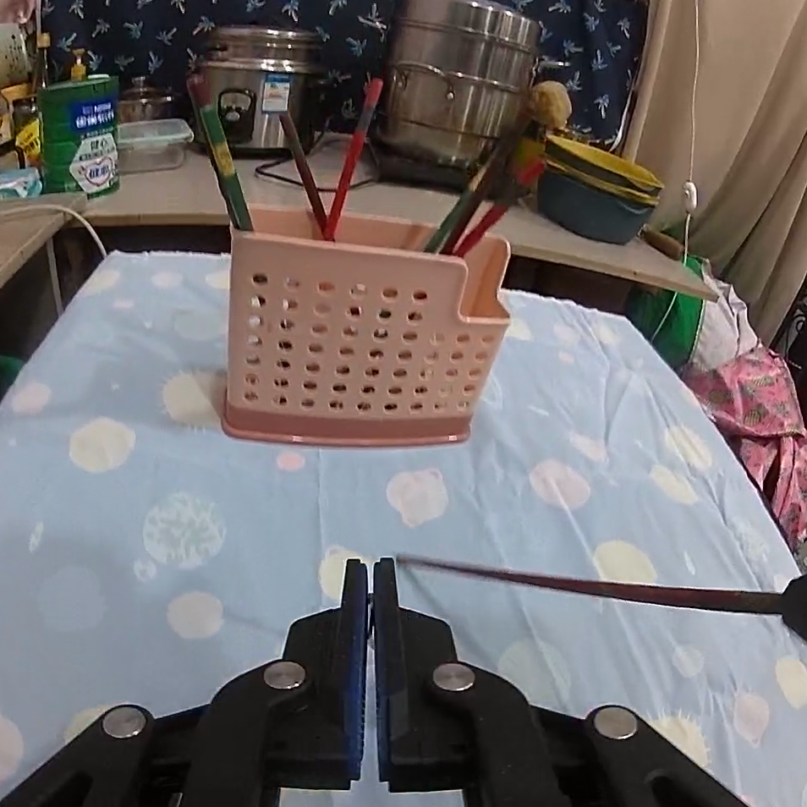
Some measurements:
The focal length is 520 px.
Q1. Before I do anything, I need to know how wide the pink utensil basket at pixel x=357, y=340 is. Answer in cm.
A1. 17.7 centimeters

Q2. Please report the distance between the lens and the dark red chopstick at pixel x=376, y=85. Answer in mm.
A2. 274 millimeters

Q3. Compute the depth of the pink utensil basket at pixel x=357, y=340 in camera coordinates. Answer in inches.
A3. 12.3 inches

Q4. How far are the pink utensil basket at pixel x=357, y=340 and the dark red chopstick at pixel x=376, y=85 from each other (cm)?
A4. 16.8 centimeters

